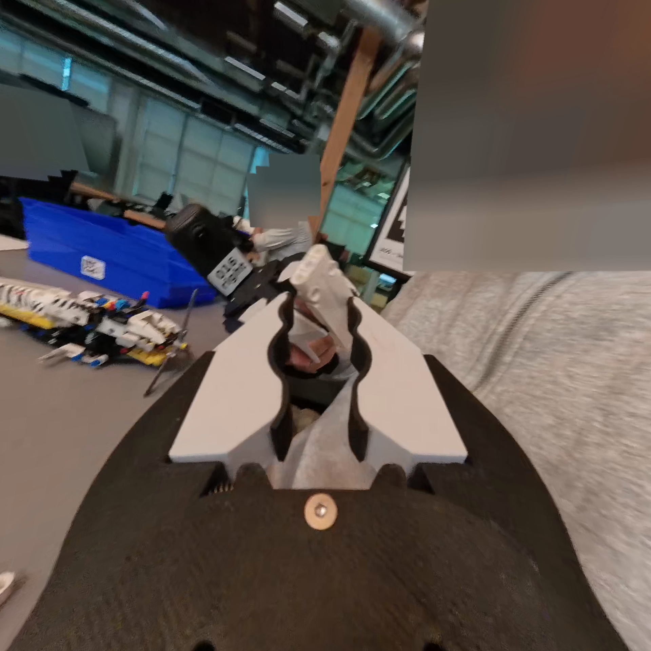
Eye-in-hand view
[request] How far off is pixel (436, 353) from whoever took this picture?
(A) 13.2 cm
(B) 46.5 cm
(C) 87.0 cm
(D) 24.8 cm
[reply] (D)
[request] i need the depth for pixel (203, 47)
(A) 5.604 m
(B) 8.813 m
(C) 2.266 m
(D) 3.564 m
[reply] (D)
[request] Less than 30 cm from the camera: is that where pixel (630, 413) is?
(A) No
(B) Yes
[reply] (B)
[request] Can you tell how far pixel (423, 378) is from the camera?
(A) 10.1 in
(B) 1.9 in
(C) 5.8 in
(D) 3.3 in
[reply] (D)
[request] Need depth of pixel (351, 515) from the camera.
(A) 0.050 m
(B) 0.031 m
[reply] (A)
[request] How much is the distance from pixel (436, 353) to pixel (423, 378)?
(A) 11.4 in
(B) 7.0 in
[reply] (B)
